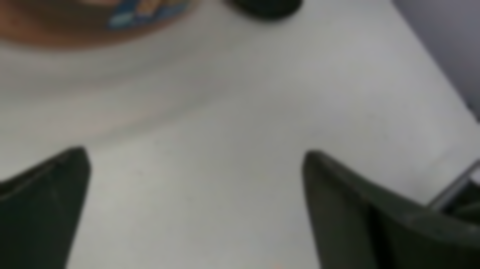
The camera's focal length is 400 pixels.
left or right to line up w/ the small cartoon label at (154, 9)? Left
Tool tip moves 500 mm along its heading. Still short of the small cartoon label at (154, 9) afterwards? No
